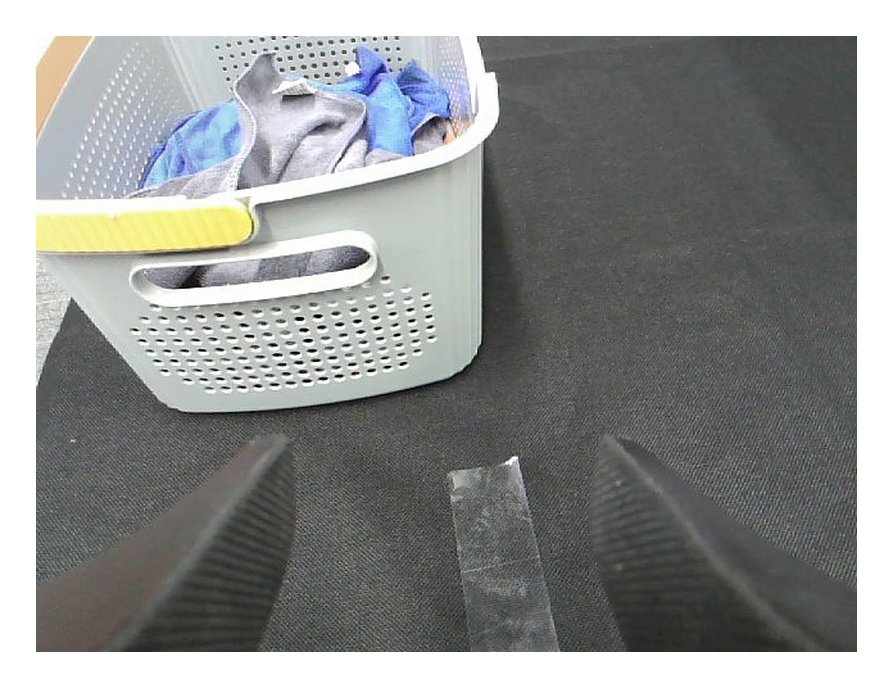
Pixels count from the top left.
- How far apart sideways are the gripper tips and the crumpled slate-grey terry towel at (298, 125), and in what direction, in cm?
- left: 10.1 cm
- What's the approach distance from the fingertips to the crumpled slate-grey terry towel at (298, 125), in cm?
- 38.2 cm
